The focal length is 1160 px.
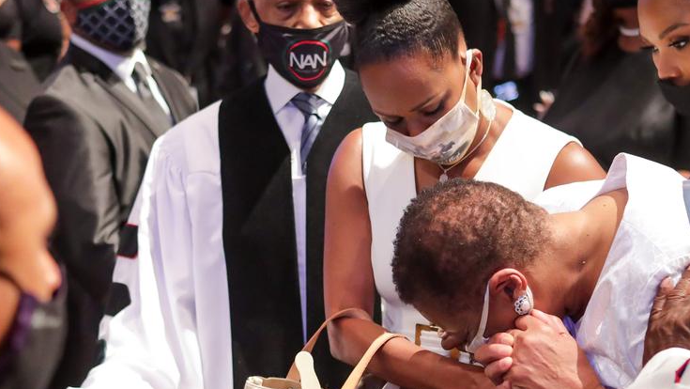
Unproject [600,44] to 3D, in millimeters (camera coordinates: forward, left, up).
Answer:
(4476, -976, 573)

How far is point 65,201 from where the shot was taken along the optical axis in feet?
12.7

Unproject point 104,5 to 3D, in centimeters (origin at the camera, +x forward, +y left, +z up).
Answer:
(428, 89, 70)

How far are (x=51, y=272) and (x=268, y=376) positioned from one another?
6.28 feet

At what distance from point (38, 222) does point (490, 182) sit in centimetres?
118

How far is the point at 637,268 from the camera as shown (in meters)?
2.04

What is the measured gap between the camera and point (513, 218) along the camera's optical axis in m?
2.25

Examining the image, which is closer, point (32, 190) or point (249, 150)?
point (32, 190)

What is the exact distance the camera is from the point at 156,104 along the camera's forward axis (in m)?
4.38

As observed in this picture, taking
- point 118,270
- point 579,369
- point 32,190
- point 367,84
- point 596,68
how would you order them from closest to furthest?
point 32,190 < point 579,369 < point 367,84 < point 118,270 < point 596,68

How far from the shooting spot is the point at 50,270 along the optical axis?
1318mm

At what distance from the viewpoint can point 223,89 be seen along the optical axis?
6940mm

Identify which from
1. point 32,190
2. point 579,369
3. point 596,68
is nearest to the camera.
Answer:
point 32,190

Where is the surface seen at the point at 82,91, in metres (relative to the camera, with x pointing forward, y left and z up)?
(4.08, 0.93, 0.37)

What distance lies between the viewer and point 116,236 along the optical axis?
394cm

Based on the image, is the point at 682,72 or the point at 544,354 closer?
the point at 544,354

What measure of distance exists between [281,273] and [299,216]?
0.57 feet

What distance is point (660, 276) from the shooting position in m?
2.01

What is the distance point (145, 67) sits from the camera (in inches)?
175

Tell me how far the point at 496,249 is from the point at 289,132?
125 centimetres

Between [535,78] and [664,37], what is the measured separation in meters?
5.35

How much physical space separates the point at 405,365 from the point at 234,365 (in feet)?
2.84

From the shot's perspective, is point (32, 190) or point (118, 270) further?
point (118, 270)
